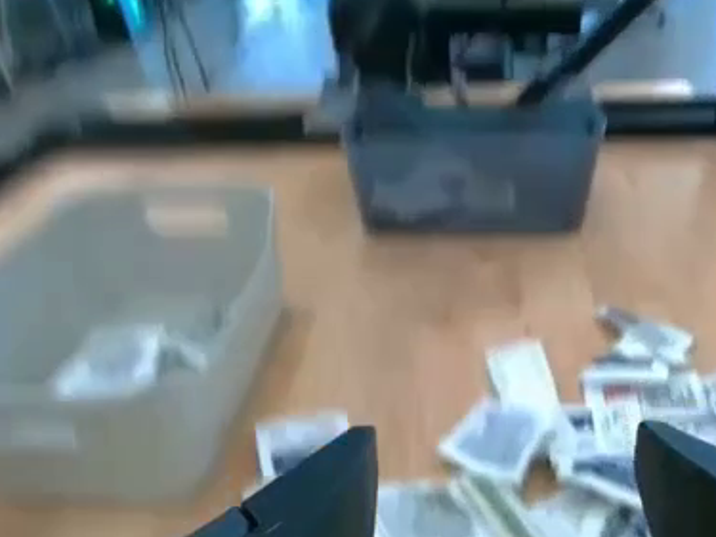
To pick up the grey bin near <463, 169>, how wide is it across? I need it in cm. Roughly is fine. Number only. 18
What's the camera's distance to the grey bin near <463, 169>? I need it in cm. Roughly is fine. Number only. 45
